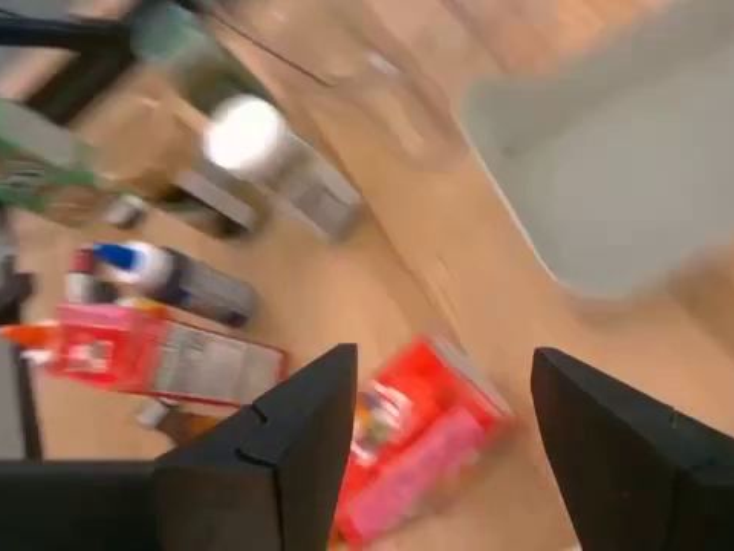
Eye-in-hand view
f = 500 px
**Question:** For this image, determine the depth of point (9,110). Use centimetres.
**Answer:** 40.4 cm.

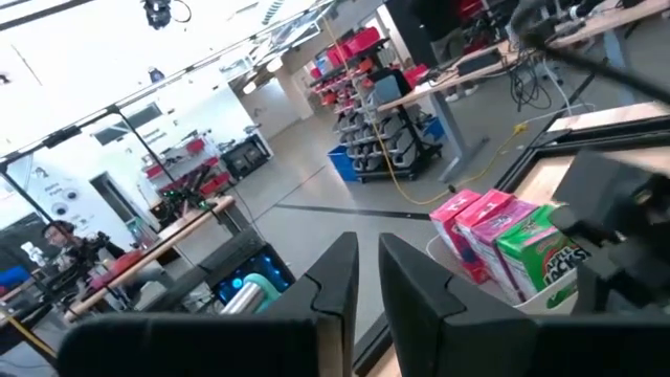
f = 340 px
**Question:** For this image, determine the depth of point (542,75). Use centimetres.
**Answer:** 314.9 cm.

